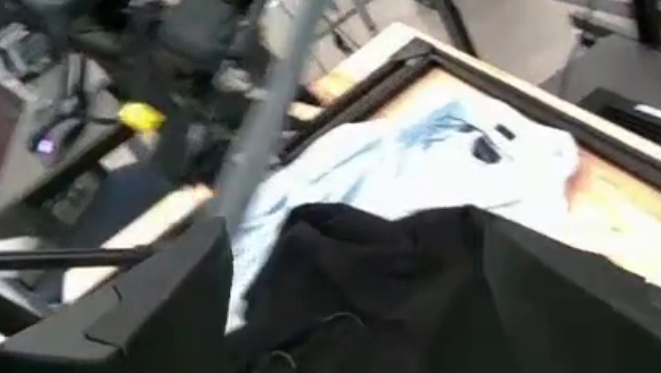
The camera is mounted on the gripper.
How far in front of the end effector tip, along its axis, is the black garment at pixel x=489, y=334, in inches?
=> Approximately 10.7 inches.
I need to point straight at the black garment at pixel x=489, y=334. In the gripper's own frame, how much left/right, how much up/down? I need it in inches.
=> It's 5.7 inches right and 10.0 inches down in the gripper's frame.
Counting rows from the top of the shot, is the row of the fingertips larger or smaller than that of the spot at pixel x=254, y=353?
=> The row number is smaller for the fingertips.
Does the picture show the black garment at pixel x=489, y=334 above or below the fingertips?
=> In the picture, the black garment at pixel x=489, y=334 is below the fingertips.
